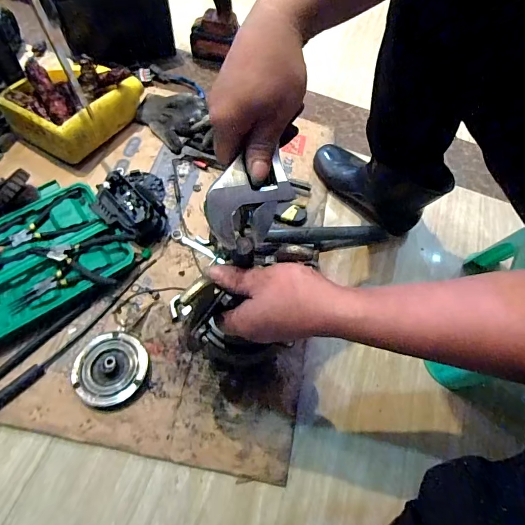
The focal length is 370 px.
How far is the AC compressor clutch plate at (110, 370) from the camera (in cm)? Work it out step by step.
Endpoints: (71, 370), (149, 370)
Physical size ≈ 11.4 cm
Size in pixels = 149 - 71 = 78 px
Depth = focal length × physical size / size in pixels = 370 × 11.4 / 78 = 54.1 cm
